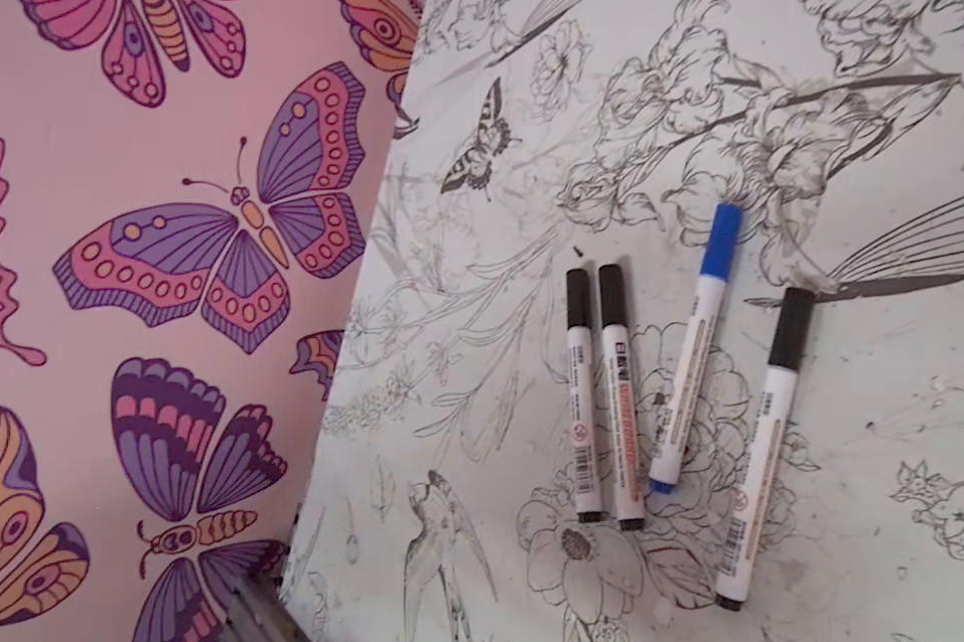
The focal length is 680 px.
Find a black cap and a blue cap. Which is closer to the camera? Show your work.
Black cap: pixel (799, 301), depth ≈ 30.0 cm
Blue cap: pixel (725, 229), depth ≈ 33.3 cm
Depths: 30.0 < 33.3
Answer: black cap
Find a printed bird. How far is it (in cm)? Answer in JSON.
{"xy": [443, 552], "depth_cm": 46.2}
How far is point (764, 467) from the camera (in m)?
0.298
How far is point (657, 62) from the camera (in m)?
0.394
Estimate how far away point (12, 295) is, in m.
0.506
